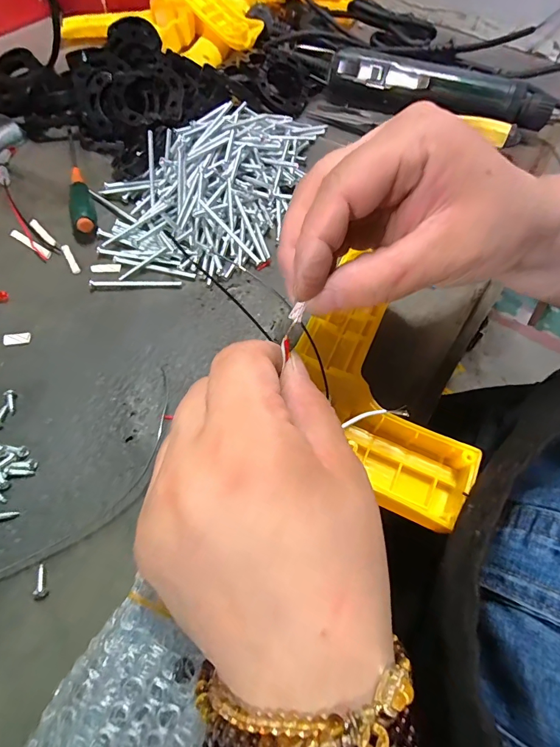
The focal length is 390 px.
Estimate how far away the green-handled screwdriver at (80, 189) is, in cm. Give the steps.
Opposite edges: (68, 129), (90, 240)
Actual span across the view ≈ 9.1 cm
Span in the image = √((90 - 68)² + (240 - 129)²) = 113 px
Depth = focal length × actual span / span in the image = 390 × 9.1 / 113 = 31.4 cm
